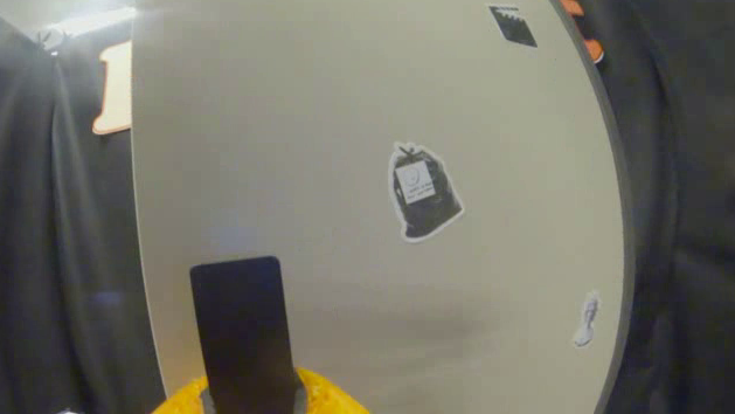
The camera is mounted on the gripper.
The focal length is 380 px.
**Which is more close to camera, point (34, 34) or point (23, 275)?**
point (23, 275)

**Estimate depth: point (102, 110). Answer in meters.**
0.790

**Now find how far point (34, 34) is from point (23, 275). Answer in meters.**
0.828

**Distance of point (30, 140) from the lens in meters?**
0.683

